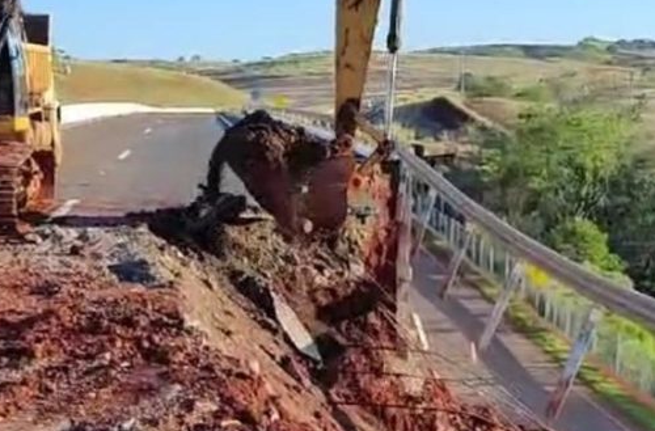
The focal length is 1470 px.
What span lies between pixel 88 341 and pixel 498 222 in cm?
503

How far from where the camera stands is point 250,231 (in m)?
15.0

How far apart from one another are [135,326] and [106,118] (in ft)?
183

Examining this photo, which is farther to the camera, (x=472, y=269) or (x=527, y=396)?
(x=472, y=269)

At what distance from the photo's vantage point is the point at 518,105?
57500mm

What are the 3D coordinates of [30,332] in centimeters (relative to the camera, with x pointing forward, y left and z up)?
(980, 198, -78)

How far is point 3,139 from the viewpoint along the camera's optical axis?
1769cm

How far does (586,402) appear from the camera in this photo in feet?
38.2

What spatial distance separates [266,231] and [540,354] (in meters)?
3.30

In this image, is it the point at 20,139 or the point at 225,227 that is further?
the point at 20,139

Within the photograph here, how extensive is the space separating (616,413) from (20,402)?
5.13 m

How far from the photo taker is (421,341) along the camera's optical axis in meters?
13.5

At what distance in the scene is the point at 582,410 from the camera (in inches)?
453

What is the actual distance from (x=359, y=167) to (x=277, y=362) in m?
4.83

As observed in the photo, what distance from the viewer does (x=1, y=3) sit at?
16.6 metres

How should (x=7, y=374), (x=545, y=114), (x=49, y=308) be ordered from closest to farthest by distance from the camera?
(x=7, y=374)
(x=49, y=308)
(x=545, y=114)

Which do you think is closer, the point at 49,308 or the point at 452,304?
the point at 49,308

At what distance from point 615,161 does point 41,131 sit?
47.8 ft

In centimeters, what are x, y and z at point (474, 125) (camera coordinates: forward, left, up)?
(4877, -487, 299)

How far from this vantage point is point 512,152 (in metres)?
30.5

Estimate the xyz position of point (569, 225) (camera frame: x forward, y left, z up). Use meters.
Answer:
(23.52, -3.83, -0.16)

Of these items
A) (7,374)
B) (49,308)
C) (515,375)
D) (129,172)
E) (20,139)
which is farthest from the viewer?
(129,172)

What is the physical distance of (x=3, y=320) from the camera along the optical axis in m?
10.3
